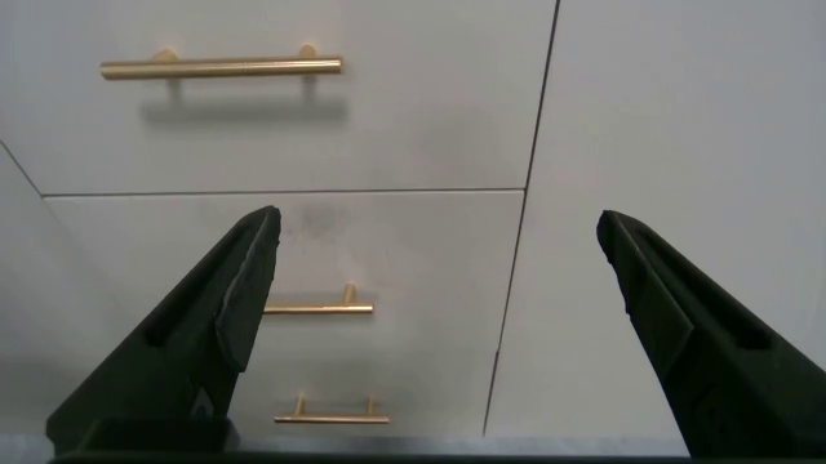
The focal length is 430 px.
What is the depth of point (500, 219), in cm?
32.6
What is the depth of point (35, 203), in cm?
31.7
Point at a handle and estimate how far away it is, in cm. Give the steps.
Position in the image: (164, 66)
Edges: (99, 66), (342, 59)
Size in the image = √((342 - 99)² + (66 - 59)²) = 243 px
True size ≈ 13.3 cm
Distance = focal length × true size / size in the image = 430 × 13.3 / 243 = 23.5 cm
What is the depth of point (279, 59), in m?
0.232
